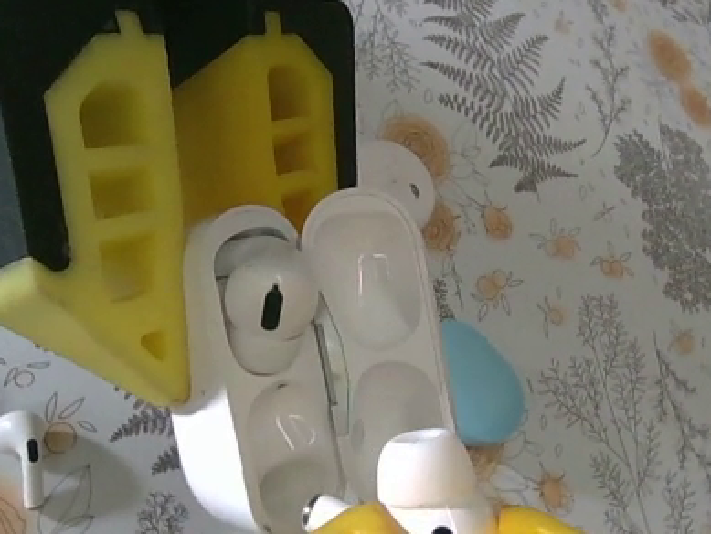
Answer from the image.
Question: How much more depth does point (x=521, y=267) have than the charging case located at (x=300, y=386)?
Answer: Close to 24.1 cm.

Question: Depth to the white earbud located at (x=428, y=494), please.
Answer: Its depth is about 8.5 cm.

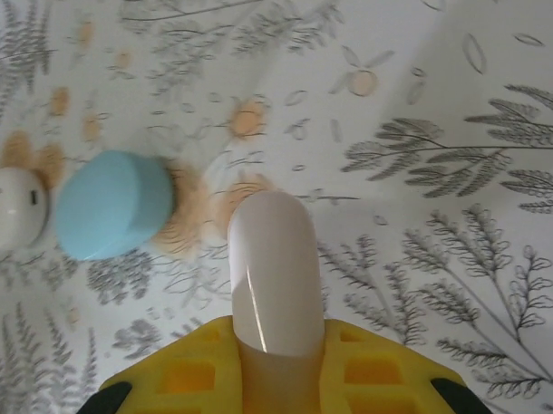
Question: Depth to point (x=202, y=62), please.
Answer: Its depth is about 16.0 cm.

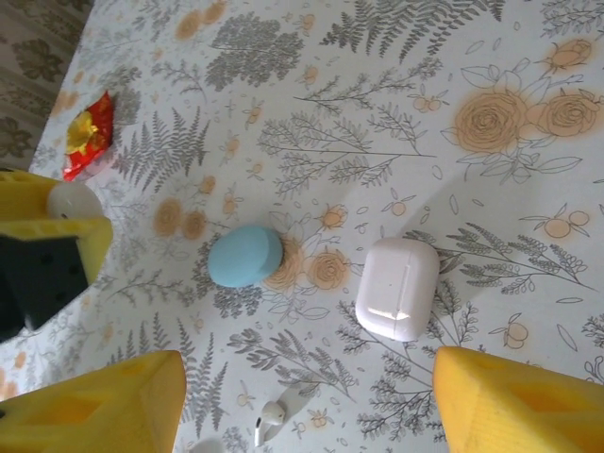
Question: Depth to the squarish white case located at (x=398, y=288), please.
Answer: Its depth is about 21.2 cm.

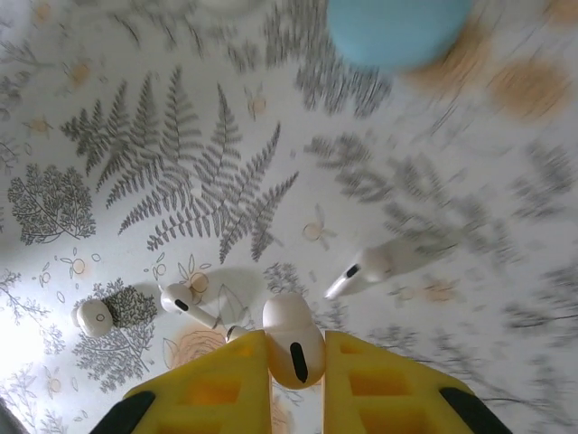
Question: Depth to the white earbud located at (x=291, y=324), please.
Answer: Its depth is about 8.6 cm.

